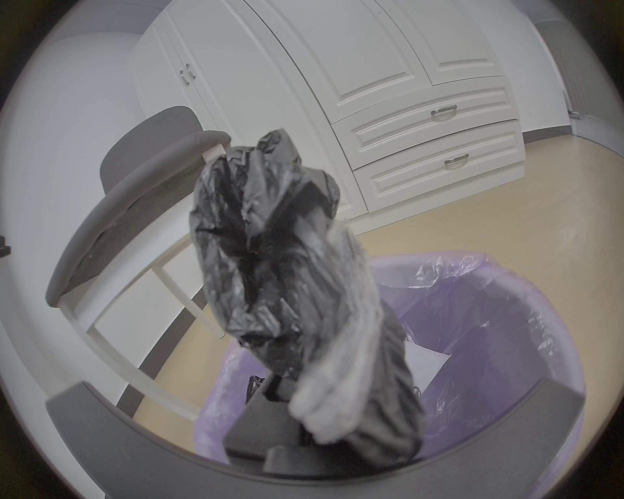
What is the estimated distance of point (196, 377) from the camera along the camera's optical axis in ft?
1.380

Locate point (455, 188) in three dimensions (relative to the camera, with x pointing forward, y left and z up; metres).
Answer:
(0.523, -0.574, 0.245)

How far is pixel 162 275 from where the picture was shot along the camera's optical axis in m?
0.428

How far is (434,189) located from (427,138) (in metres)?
0.201

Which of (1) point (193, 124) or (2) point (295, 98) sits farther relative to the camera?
(2) point (295, 98)

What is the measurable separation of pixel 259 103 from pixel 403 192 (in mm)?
647

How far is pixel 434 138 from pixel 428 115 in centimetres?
8.4

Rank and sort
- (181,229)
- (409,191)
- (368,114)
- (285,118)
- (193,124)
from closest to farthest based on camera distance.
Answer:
(181,229), (193,124), (368,114), (285,118), (409,191)

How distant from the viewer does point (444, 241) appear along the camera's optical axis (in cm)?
42.9

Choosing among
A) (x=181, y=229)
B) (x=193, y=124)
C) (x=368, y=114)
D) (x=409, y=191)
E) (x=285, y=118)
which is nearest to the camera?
(x=181, y=229)

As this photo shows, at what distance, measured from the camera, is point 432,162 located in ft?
1.615

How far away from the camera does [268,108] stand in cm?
50.0

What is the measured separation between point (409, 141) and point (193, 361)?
1144 millimetres

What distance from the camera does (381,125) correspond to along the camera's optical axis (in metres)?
0.465

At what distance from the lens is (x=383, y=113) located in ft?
1.444

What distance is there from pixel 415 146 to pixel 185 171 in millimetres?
663

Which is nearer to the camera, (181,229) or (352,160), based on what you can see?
(181,229)

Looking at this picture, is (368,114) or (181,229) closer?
(181,229)

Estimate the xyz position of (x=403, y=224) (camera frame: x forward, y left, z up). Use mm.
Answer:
(615, -365, 99)

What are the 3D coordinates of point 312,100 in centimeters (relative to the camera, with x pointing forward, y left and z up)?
(46.4, -0.3, 51.9)

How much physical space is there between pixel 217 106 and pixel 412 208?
0.918 meters

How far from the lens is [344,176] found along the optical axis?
0.598 m

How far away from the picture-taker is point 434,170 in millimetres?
505
